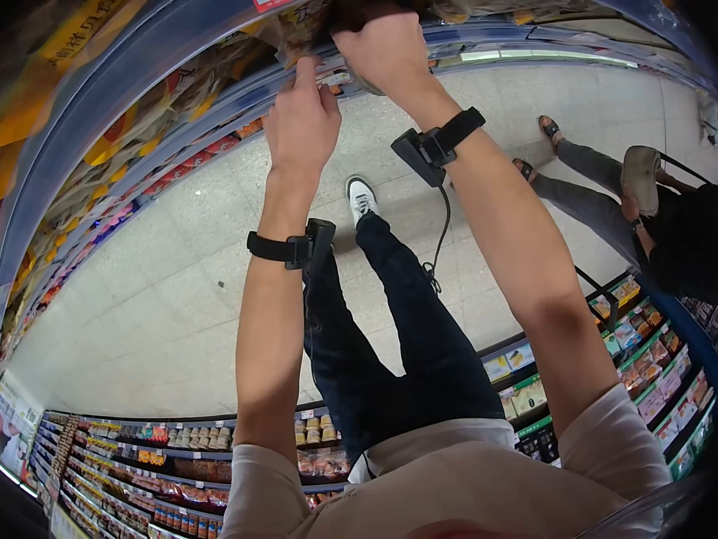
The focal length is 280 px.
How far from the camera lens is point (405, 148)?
29.0 cm

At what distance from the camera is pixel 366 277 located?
132.7 centimetres

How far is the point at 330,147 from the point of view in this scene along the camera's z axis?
0.937 ft

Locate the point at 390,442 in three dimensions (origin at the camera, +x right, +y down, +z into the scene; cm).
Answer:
(5.9, 31.2, 42.6)

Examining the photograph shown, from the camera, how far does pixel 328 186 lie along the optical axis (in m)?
1.052

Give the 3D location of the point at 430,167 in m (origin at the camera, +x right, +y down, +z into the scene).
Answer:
(0.081, -0.113, 0.287)

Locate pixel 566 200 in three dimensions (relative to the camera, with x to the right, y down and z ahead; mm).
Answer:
(843, -274, 859)

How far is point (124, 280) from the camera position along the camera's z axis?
1120 mm

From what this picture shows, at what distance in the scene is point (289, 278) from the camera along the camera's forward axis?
286 mm

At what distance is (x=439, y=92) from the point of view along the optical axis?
0.213 m

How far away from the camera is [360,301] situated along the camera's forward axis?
1392 millimetres

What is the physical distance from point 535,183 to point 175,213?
160.3 cm

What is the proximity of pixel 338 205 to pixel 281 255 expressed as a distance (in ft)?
2.941

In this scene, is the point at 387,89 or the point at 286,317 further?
the point at 286,317

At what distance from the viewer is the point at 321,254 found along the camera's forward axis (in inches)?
13.22

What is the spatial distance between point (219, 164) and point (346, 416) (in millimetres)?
1005

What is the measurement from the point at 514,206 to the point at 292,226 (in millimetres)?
217

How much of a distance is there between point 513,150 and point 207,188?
134.4 cm

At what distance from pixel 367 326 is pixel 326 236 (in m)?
1.223
